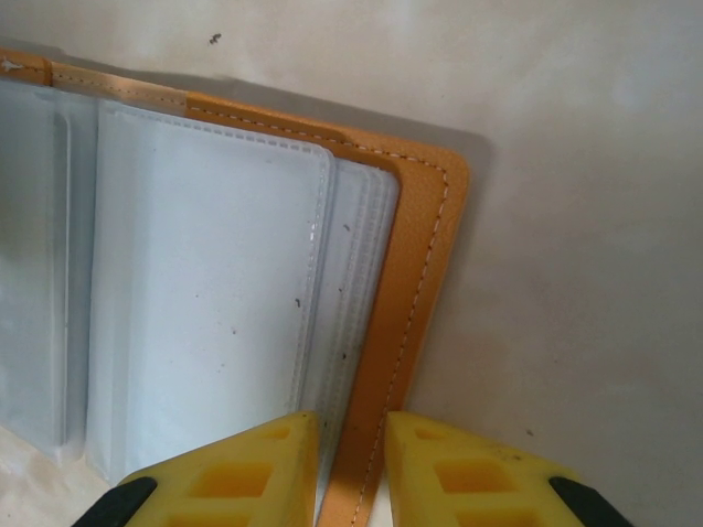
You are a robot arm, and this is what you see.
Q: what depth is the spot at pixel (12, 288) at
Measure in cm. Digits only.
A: 11
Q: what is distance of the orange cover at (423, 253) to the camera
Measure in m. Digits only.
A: 0.08
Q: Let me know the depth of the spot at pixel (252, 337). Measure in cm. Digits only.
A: 9
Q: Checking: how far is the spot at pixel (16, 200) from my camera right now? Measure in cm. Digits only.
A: 10
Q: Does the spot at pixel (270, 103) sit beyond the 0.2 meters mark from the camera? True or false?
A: false
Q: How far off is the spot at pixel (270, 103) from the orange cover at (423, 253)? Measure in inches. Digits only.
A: 2
